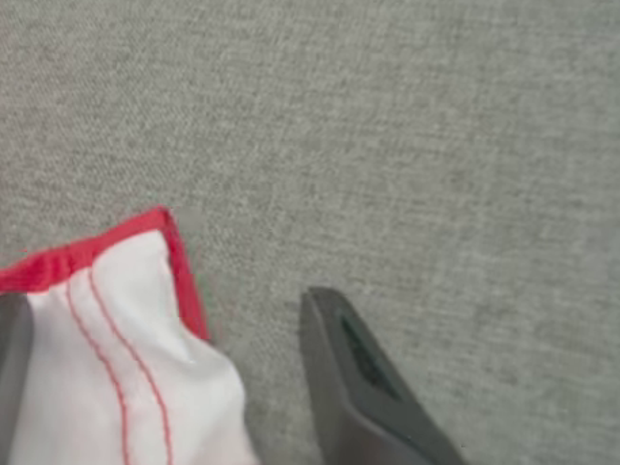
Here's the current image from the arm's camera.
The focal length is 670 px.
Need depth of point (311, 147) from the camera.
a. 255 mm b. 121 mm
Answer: b
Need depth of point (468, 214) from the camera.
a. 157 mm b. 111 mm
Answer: b
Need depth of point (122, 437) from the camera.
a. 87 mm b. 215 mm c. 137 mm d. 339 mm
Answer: a
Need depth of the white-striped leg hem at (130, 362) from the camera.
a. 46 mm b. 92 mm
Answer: b
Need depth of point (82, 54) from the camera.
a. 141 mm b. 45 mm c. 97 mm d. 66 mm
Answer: a
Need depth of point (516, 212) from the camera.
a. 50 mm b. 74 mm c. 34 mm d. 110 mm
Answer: d
